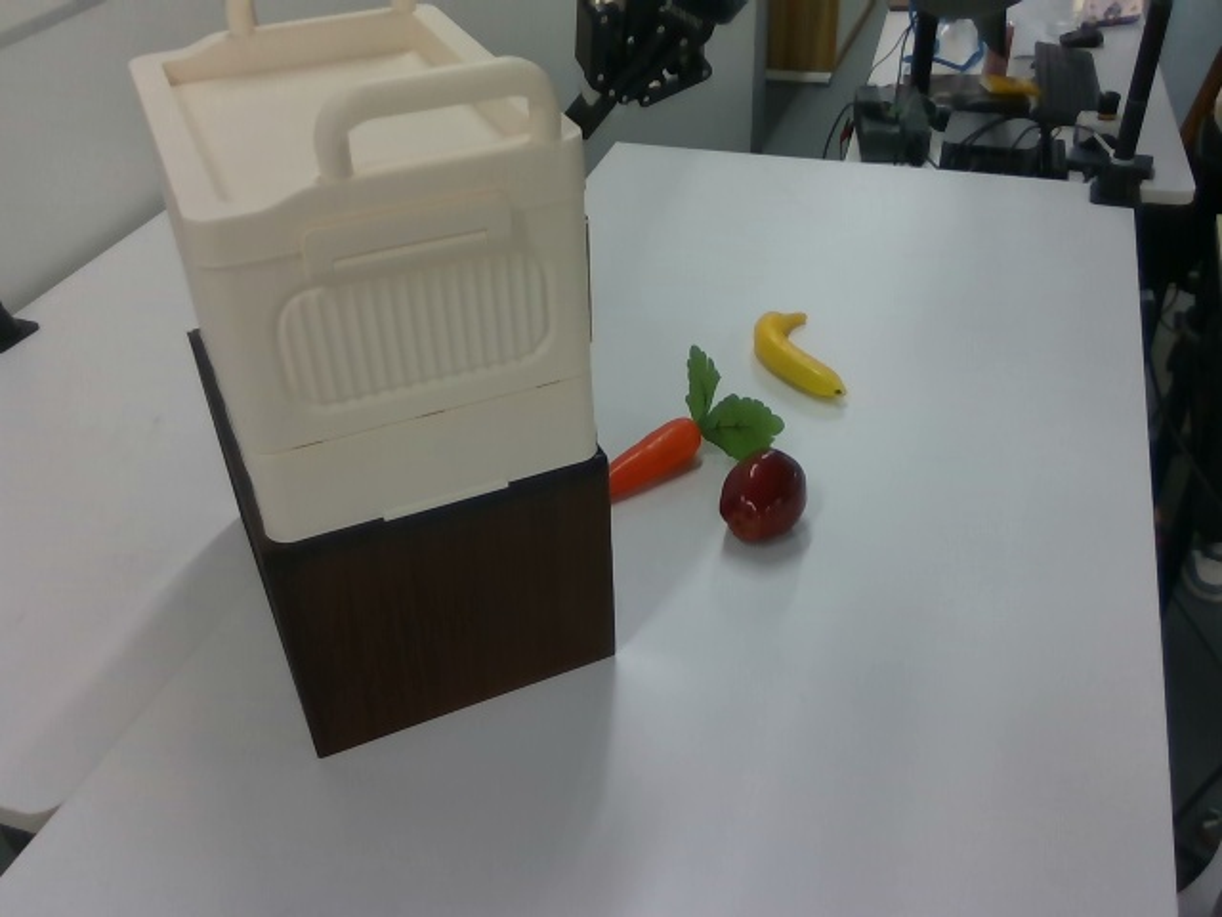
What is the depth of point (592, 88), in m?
0.838
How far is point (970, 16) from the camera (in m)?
0.698
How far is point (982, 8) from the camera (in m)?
0.690
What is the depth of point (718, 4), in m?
0.774
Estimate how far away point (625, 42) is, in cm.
80.6
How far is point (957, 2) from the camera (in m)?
0.683
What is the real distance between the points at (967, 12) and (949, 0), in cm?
1.8
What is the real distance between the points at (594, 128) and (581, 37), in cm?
7.5
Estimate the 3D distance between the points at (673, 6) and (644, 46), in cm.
3.2
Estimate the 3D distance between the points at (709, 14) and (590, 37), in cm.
8.1
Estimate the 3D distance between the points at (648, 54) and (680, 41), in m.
0.024
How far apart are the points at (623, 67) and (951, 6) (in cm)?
23.1
